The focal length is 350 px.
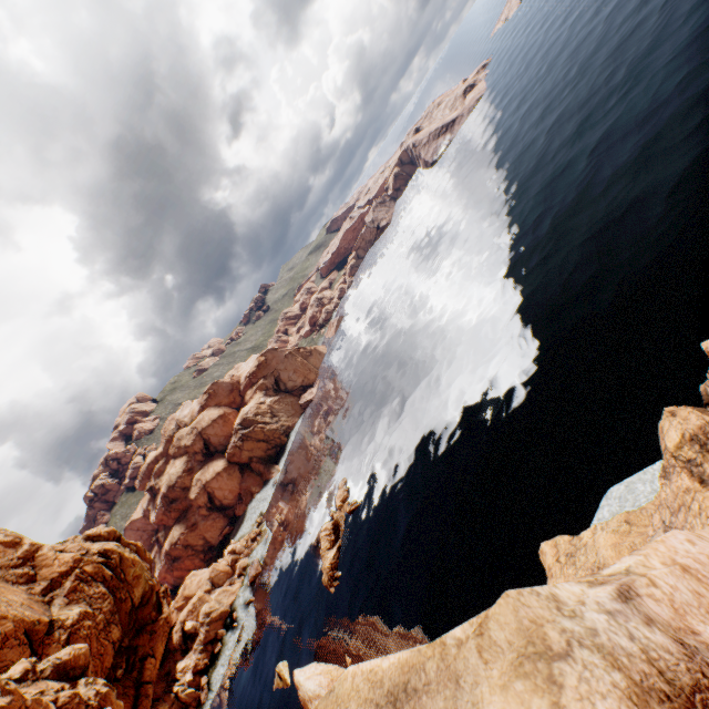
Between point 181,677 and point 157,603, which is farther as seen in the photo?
point 181,677

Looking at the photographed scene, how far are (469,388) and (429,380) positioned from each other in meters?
10.1

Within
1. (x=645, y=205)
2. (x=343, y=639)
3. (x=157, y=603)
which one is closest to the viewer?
(x=645, y=205)

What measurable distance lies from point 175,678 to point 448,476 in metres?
70.6

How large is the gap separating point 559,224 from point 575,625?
180 ft

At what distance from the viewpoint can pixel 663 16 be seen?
52844mm

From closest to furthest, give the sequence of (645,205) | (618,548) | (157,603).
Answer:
(618,548)
(645,205)
(157,603)

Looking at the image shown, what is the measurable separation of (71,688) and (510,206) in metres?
79.0

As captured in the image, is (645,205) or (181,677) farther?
(181,677)

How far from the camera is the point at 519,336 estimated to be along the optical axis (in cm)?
4341

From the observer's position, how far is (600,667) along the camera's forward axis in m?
3.45

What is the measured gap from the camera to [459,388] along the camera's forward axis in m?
48.3

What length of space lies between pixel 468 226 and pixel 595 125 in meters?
26.0

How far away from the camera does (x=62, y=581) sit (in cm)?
3788

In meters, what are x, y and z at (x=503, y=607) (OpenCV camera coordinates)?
(1.82, 3.09, 4.33)

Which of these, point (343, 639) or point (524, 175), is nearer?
point (343, 639)

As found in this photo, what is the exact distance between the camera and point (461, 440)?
4259 centimetres

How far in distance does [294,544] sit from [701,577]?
7316cm

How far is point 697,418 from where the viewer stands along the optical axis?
46.4 feet

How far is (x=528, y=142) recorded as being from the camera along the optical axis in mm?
70562

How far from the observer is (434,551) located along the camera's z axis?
37250 mm

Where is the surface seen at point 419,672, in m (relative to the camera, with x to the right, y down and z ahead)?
(0.85, 4.18, 4.66)

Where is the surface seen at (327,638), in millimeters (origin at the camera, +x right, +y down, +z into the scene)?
(-3429, 35895, 44781)
